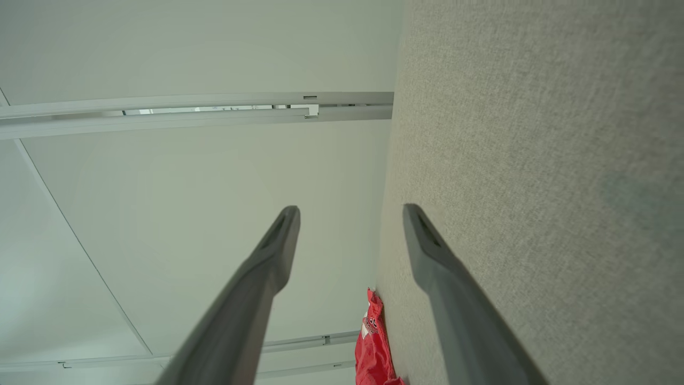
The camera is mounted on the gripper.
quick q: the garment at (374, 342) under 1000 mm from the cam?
Yes.
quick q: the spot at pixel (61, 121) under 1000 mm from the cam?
Yes.
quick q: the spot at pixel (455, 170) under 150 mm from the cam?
No.
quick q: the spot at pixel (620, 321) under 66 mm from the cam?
No.
